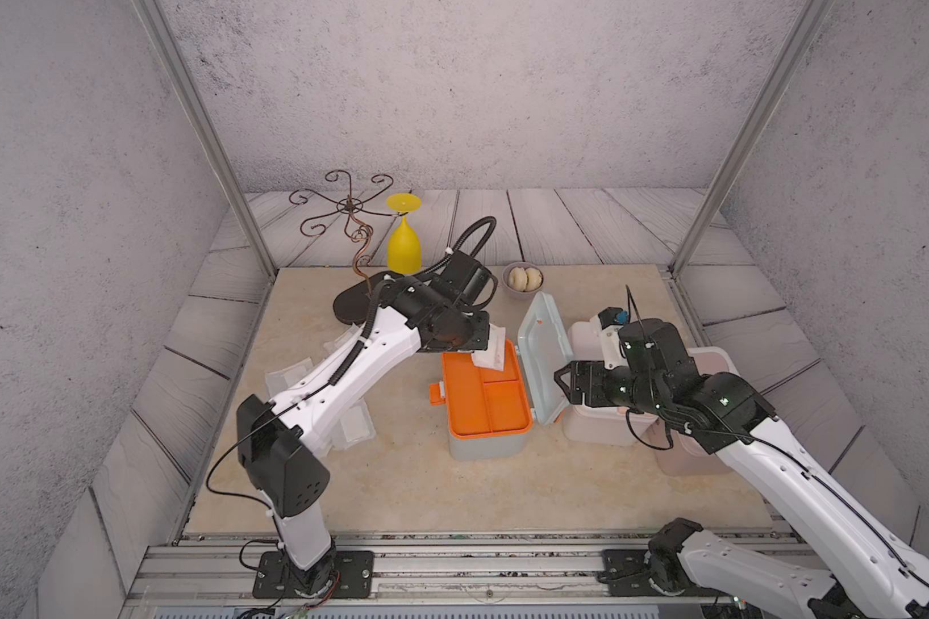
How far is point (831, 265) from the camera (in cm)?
76.7
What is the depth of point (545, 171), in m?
1.045
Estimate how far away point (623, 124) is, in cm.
95.1
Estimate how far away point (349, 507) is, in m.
0.830
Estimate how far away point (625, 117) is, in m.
0.941
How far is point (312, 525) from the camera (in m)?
0.580
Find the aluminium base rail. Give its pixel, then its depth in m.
(461, 569), 0.755 m
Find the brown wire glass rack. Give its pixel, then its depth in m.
(357, 299), 1.150 m
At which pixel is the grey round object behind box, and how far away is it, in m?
(521, 279), 1.126 m
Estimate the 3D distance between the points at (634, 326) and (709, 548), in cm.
34.3
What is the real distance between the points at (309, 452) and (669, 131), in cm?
98.4
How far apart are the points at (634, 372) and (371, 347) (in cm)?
33.4
